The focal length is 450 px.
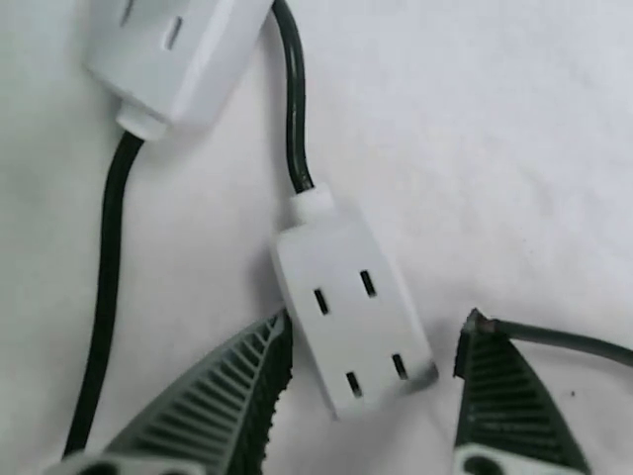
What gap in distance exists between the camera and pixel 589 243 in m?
0.128

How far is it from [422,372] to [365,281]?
0.090ft

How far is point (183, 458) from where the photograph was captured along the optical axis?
78mm

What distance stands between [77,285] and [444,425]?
0.382ft

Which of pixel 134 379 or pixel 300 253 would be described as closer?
pixel 300 253

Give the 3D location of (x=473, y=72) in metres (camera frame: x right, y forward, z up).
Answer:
(0.042, 0.120, 0.044)

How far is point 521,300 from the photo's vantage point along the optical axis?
13.1 centimetres

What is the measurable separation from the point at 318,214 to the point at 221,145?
0.108 feet

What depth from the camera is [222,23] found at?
0.092 meters

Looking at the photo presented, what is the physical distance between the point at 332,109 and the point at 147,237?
63mm

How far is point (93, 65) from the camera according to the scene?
101 mm

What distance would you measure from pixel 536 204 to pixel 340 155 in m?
0.057

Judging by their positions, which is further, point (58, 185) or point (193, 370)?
point (58, 185)

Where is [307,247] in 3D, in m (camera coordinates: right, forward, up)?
(-0.002, 0.114, -0.003)

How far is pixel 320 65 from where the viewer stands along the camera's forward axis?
12.0 centimetres

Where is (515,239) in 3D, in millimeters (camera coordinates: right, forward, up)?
(57, 128, -1)

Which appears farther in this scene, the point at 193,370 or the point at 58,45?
the point at 58,45

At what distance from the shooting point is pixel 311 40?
0.389 ft

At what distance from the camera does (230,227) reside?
127 millimetres

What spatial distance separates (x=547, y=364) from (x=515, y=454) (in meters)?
0.065

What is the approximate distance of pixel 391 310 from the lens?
0.112 metres
